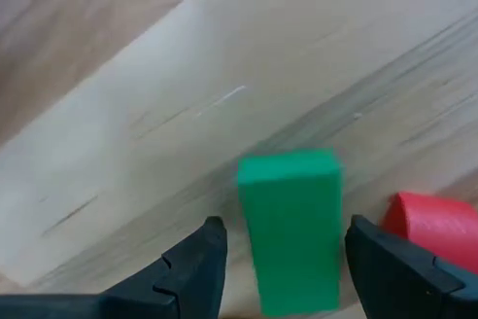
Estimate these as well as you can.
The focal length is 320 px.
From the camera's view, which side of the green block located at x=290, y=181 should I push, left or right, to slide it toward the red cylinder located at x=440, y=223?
left
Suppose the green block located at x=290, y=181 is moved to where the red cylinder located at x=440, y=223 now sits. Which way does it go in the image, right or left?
right
